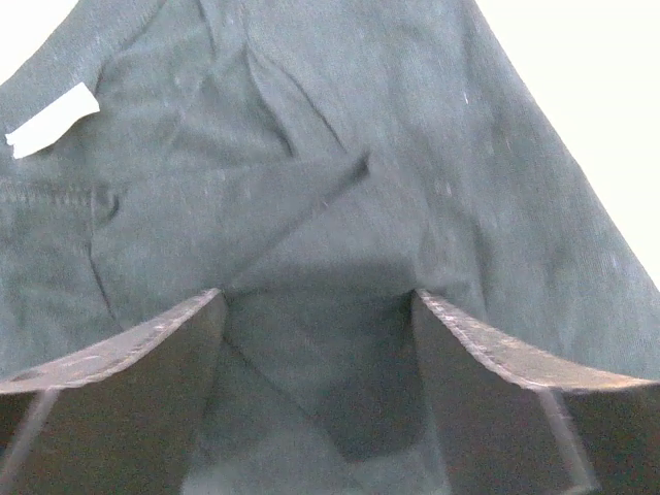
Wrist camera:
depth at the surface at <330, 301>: 14.7 cm
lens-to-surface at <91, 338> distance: 14.8 cm
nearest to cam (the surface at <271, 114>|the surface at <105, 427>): the surface at <105, 427>
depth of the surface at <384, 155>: 14.8 cm
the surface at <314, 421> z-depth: 15.1 cm
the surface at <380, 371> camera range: 15.0 cm
